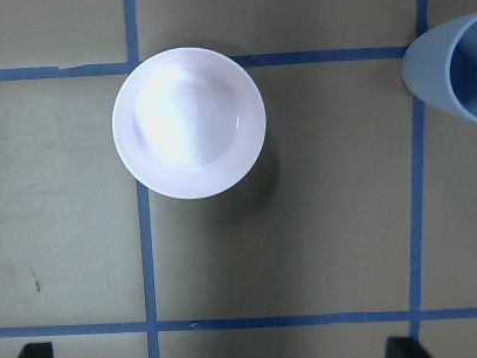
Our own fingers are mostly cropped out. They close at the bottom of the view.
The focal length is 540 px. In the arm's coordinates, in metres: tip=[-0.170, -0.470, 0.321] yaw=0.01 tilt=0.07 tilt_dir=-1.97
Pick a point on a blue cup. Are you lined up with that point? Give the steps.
Blue cup: at (476, 67)
Spot straight below the gripper: (198, 158)
Error right in the image ~ 0.235 m
Error up in the image ~ 0.079 m
Image right, in the arm's axes = (cos(yaw), sin(yaw)) = (cos(0.01), sin(0.01)) = (1.000, 0.010)
Image up, in the arm's axes = (-sin(yaw), cos(yaw)) = (-0.010, 1.000)
Move = error right * image right + error up * image up = 0.235 * (1.000, 0.010) + 0.079 * (-0.010, 1.000) = (0.234, 0.081) m
New position = tip + move = (-0.170, -0.470) + (0.234, 0.081) = (0.064, -0.389) m
Length of the move = sqrt(0.234**2 + 0.081**2) = 0.248 m
Lined up (within 0.02 m)? 0.248 >= 0.02, so no
